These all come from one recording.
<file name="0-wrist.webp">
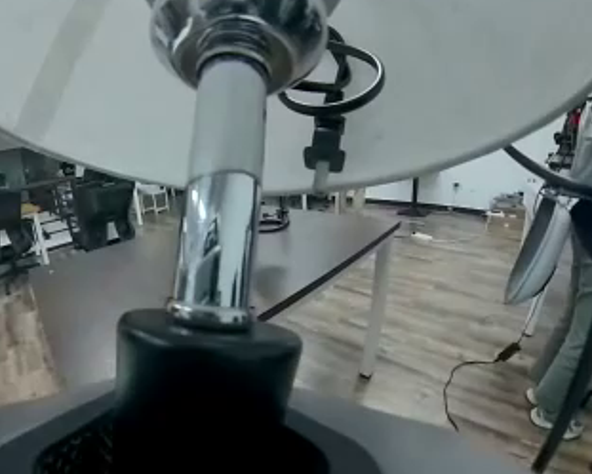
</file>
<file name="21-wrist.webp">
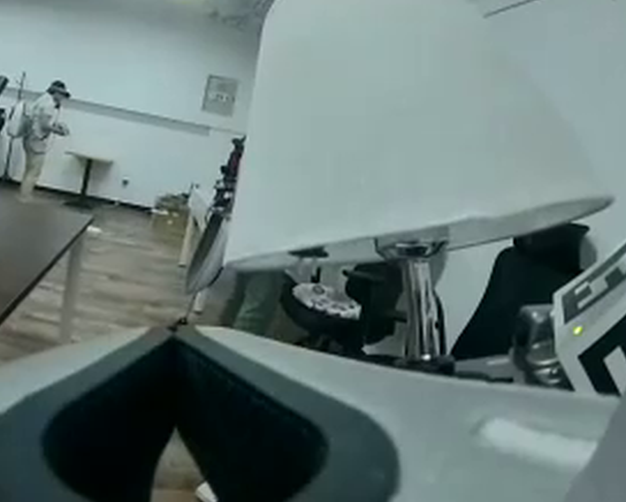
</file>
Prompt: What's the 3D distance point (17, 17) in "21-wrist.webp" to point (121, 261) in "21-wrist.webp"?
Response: 3.60 meters.

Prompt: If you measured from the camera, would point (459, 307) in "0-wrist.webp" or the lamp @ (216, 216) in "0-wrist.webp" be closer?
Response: The lamp @ (216, 216) in "0-wrist.webp".

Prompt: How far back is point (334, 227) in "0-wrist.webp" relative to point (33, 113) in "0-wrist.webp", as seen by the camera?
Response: 1.02 meters.

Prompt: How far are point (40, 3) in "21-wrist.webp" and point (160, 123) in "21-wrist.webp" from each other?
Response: 2.35 meters.

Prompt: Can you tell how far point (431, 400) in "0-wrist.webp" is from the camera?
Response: 1.20 meters.

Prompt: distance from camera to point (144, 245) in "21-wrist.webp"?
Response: 3.18 meters.

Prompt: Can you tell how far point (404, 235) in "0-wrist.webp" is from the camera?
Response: 3.26 meters.

